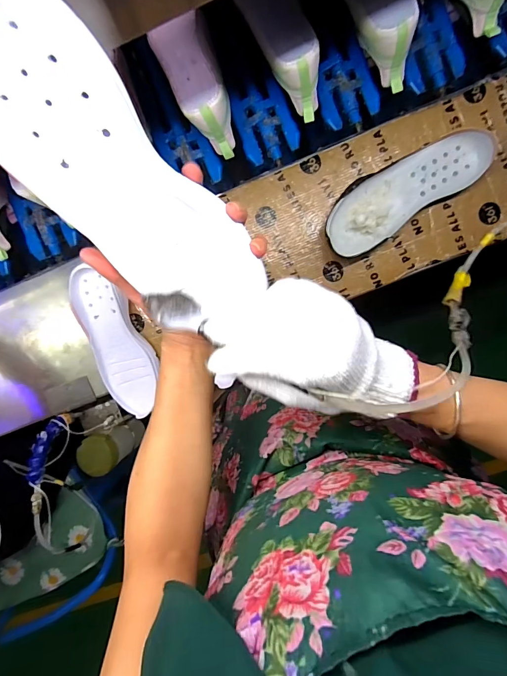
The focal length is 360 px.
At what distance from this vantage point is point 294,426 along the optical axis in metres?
0.39

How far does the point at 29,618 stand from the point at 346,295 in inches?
42.43

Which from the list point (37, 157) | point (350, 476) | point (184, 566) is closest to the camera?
point (37, 157)

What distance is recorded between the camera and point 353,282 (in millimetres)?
589

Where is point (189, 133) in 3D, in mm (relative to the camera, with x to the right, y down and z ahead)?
(-106, -342, 593)

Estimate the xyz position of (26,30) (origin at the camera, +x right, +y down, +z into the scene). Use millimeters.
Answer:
(-116, -158, 182)

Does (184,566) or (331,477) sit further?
(184,566)

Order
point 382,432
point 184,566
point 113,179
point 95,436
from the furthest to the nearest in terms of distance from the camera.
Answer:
point 95,436 > point 382,432 > point 184,566 > point 113,179

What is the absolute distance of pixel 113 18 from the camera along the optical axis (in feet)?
1.70

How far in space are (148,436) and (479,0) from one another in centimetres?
70.0

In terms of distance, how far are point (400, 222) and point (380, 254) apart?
0.06m

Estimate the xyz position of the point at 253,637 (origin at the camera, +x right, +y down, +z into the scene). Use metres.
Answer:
(0.000, 0.155, 0.192)

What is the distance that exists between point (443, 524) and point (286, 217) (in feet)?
1.56

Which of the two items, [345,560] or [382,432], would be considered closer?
[345,560]

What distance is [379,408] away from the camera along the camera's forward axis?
274mm

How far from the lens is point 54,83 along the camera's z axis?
200 millimetres

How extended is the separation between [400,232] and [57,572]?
112.3 cm

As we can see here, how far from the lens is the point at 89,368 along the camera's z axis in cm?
64.5

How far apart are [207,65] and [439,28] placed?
1.191 feet

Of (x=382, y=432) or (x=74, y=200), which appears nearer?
(x=74, y=200)

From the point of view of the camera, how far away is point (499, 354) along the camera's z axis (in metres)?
1.25

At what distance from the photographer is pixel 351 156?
1.803ft

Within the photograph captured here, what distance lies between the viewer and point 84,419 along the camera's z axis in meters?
0.71
